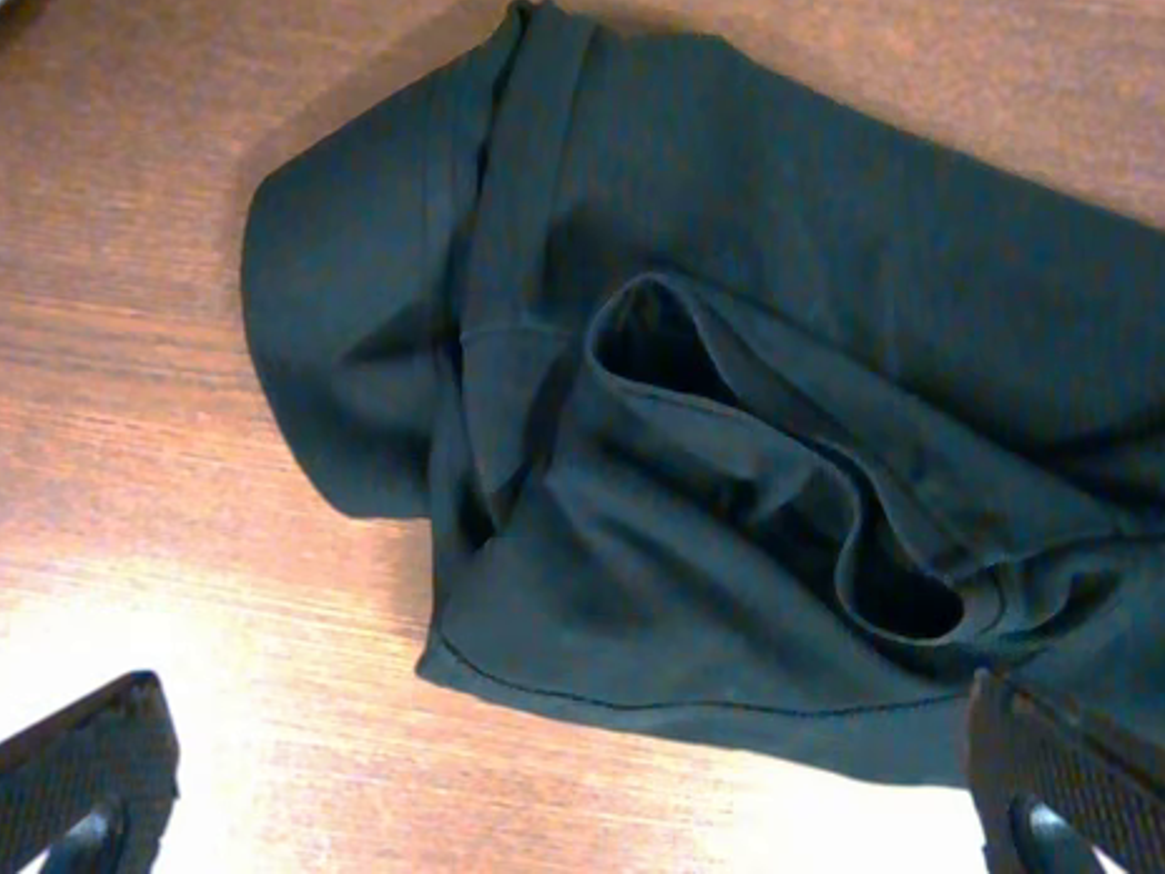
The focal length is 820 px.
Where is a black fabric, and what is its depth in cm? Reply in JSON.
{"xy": [842, 430], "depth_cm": 23.5}
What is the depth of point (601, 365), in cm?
23.3
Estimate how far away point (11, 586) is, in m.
0.27
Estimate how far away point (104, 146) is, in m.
0.27
